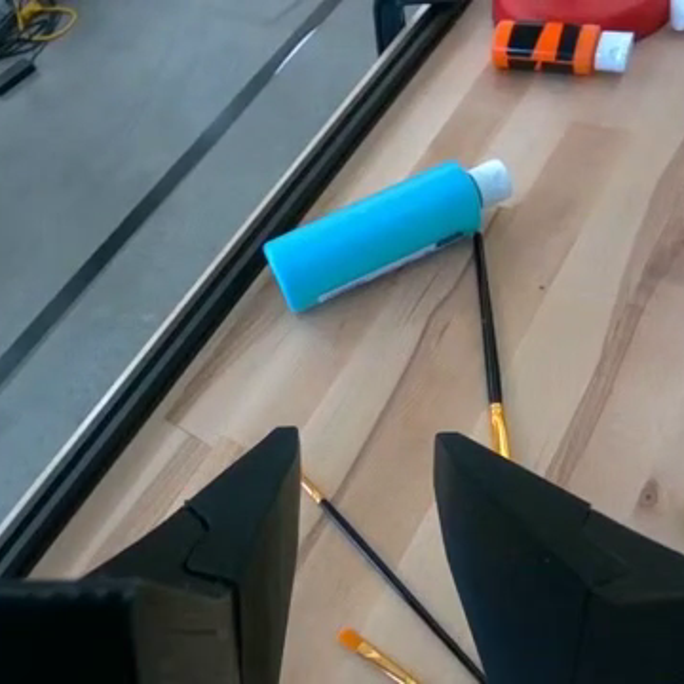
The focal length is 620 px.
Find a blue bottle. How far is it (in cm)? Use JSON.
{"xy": [405, 221], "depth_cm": 38.1}
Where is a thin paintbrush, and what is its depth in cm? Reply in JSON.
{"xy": [405, 597], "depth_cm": 30.3}
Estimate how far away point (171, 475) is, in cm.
37.1
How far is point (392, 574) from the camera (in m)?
0.311
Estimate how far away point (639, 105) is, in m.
0.440
